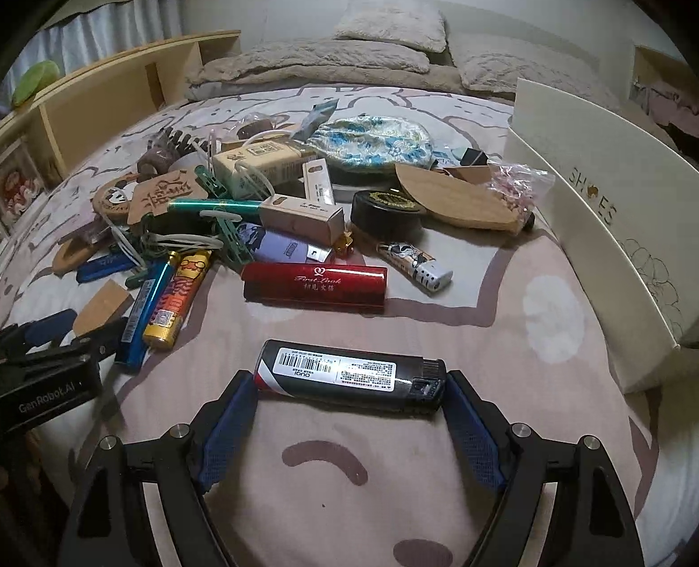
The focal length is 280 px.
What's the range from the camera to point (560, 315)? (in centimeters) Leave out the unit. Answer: 12.6
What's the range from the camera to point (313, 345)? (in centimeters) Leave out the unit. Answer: 11.8
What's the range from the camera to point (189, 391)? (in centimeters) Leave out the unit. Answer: 11.0
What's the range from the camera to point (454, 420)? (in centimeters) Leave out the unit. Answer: 8.9
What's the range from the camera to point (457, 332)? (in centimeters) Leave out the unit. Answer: 12.7
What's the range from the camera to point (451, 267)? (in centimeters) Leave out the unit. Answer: 15.9
